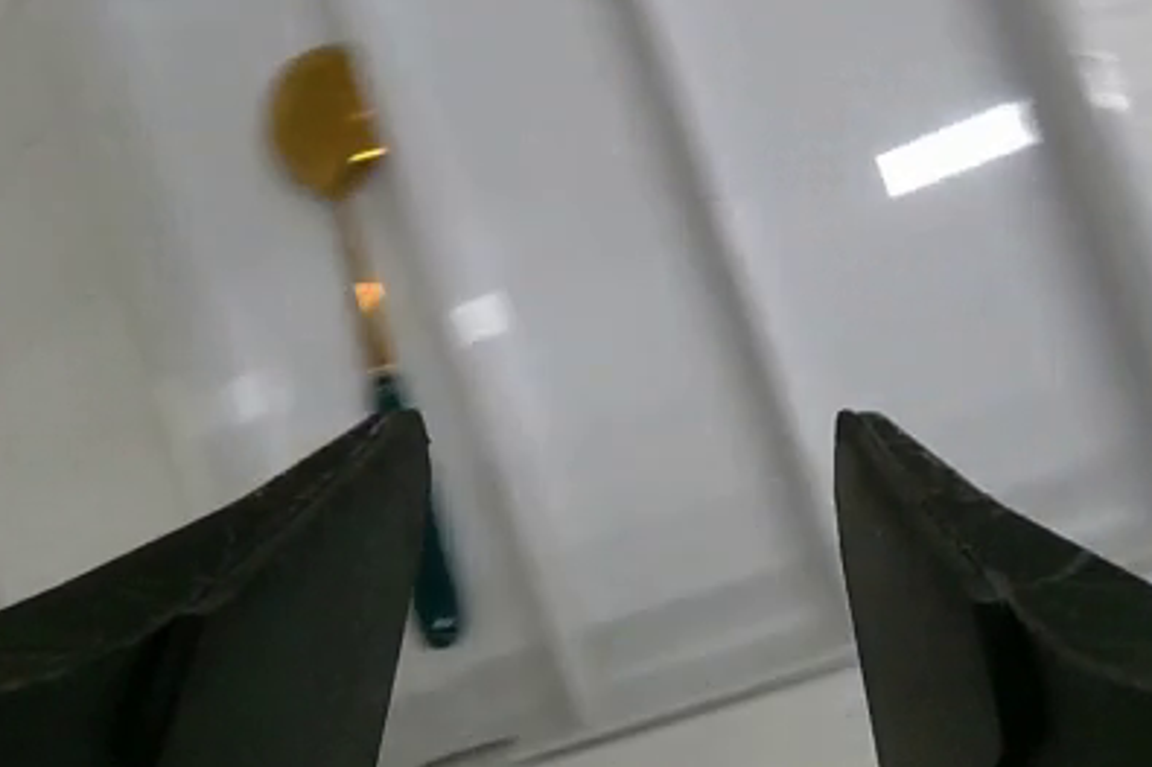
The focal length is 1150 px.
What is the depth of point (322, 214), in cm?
34.8
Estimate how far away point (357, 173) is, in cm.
34.1
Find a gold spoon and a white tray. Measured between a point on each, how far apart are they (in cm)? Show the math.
Gold spoon: at (325, 132), depth ≈ 34.0 cm
White tray: at (753, 164), depth ≈ 33.7 cm
Difference across the image ≈ 12.8 cm
Depth difference = 34.0 - 33.7 = 0.3 cm
Straight-line distance = √(difference across the image² + depth difference²) = √(12.8² + 0.3²) = 12.8 cm
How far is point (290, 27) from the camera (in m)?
0.348
